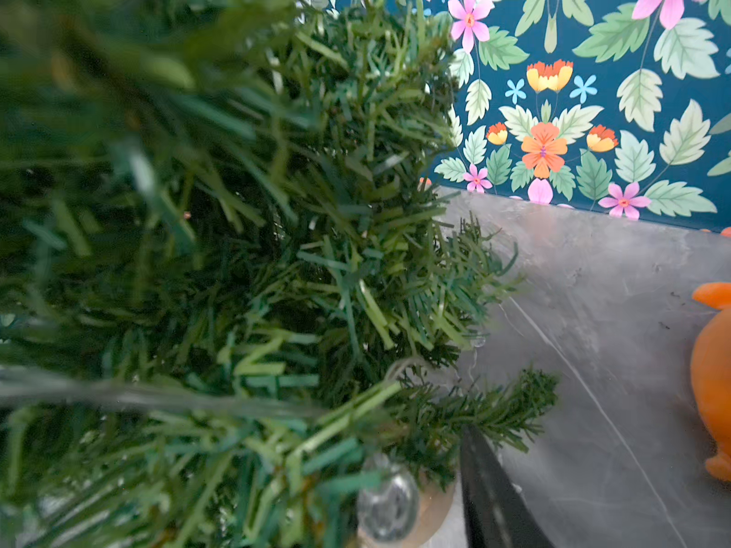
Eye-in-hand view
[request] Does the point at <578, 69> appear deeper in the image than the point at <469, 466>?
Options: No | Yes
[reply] Yes
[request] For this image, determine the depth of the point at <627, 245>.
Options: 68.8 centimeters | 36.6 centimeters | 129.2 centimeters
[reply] 36.6 centimeters
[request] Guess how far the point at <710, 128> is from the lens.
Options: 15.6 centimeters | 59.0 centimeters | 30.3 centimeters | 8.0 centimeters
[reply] 30.3 centimeters
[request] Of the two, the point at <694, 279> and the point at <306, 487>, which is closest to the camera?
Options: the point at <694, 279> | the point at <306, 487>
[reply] the point at <306, 487>
